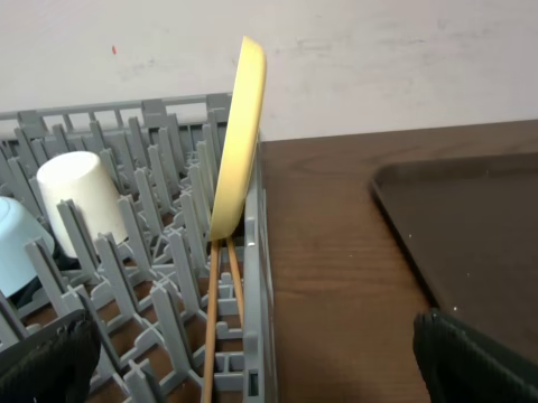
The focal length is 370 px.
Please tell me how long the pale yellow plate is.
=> 15.3 cm.
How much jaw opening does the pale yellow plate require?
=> 2.0 cm.
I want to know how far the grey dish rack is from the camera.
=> 39.9 cm.
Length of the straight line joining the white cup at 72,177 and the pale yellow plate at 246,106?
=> 17.5 cm.
